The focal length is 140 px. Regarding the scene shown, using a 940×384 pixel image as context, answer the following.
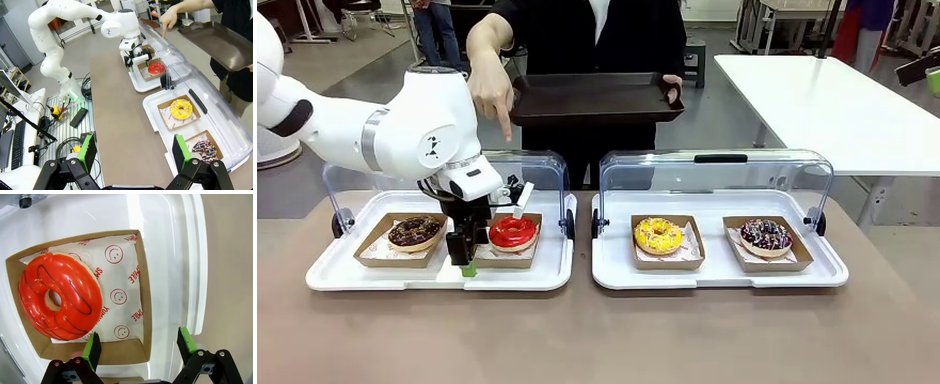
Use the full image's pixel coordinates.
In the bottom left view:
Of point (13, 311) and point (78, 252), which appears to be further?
point (13, 311)

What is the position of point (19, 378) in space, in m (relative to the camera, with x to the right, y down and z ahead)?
(-0.207, 0.170, 0.181)

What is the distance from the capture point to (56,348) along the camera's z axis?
0.168 meters

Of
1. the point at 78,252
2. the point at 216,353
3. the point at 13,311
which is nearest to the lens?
the point at 216,353

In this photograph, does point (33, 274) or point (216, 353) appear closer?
point (216, 353)

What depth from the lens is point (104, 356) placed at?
0.156 metres

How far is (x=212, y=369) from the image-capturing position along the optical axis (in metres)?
0.084

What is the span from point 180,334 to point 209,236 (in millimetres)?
110

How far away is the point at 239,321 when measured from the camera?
0.558 ft

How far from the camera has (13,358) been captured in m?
0.178

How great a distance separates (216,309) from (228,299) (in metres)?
0.023

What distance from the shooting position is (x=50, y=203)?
0.368 ft

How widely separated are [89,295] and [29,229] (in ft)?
0.357

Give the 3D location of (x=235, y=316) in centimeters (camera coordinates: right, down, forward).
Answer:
(16.1, 3.8, 16.7)

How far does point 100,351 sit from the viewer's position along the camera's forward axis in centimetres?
13.5

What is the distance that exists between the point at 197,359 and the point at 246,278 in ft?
0.486

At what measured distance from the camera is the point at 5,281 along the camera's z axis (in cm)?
15.0
